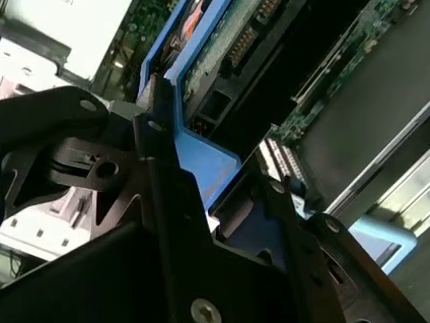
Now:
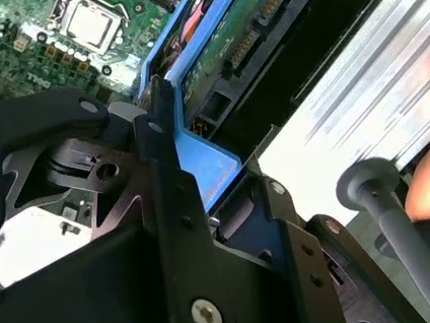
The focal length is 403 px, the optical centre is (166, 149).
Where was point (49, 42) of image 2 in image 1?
hidden
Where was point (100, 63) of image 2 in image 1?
hidden
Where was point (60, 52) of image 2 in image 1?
hidden
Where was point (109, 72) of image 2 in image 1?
hidden
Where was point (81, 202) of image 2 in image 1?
hidden
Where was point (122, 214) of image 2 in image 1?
on the gripper
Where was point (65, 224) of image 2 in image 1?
hidden
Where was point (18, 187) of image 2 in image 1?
on the gripper
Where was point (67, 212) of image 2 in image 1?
hidden
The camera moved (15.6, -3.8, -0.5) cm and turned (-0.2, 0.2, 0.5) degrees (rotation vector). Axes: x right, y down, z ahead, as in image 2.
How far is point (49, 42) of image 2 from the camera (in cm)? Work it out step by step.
In image 1: hidden, so can't triangulate
Depth by eye ≈ 41.7 cm
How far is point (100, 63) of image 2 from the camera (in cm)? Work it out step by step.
In image 1: hidden, so can't triangulate
Depth by eye ≈ 42.9 cm
